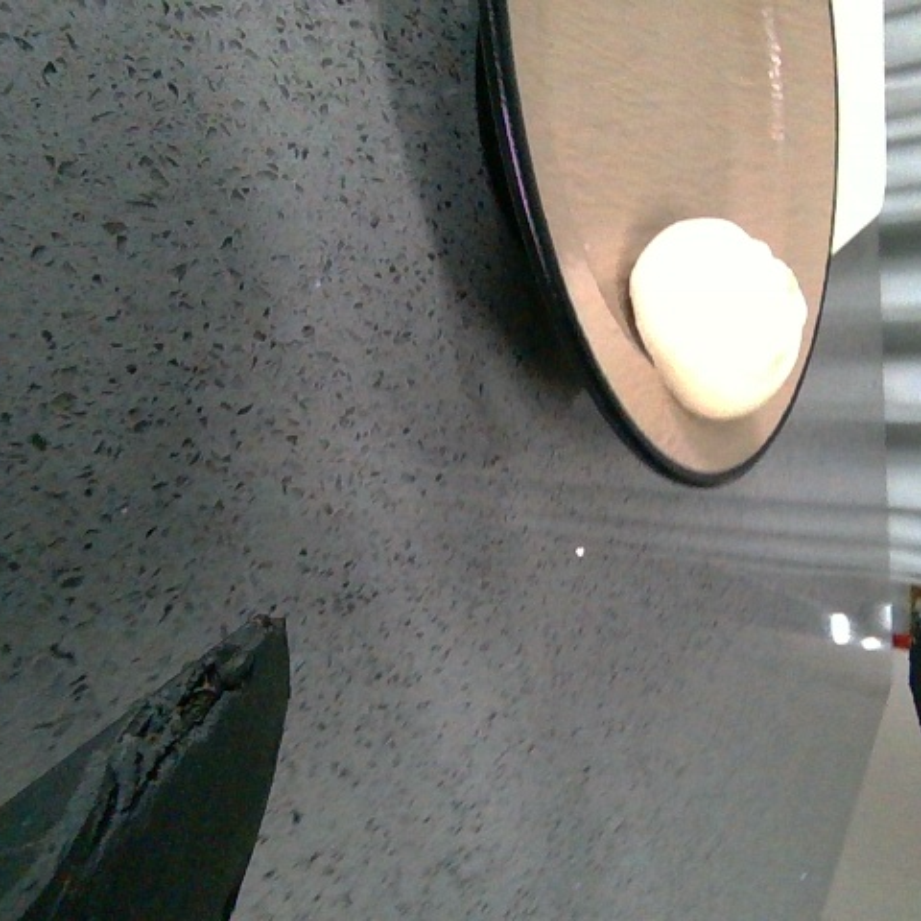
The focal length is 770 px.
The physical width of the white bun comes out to 5.4 cm.
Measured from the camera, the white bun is 19.8 cm away.
